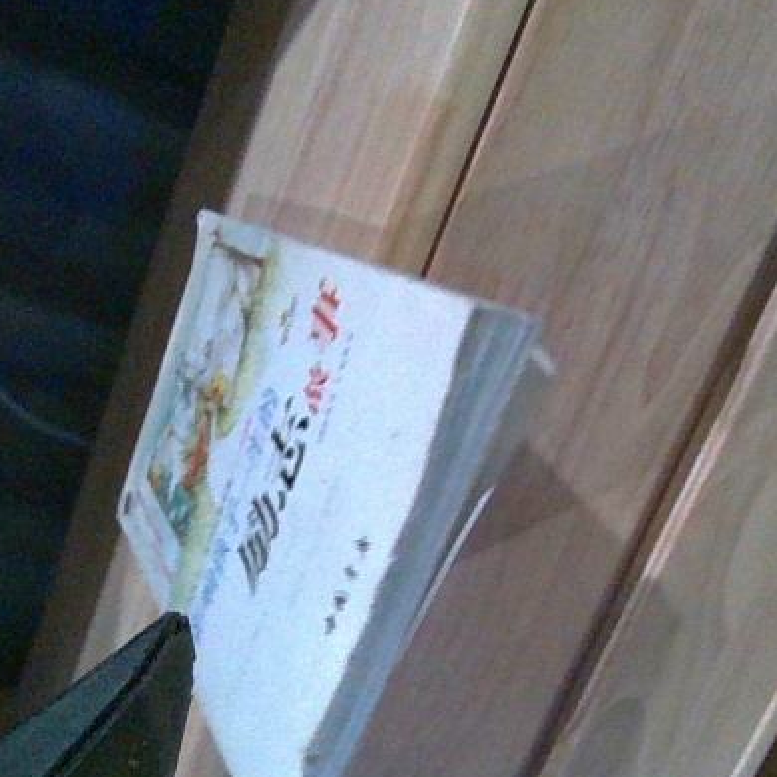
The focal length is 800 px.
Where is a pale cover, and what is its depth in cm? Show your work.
Pixel: (317, 556)
Edge pixels: (223, 760), (382, 269)
Apparent size = sqrt((382 - 223)**2 + (760 - 269)**2) = 516 px
True size ~ 13.4 cm
Distance from the camera = focal length * true size / apparent size = 800 * 13.4 / 516 = 20.8 cm
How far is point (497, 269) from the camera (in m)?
0.25
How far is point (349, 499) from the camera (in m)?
0.19
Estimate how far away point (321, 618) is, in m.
0.19
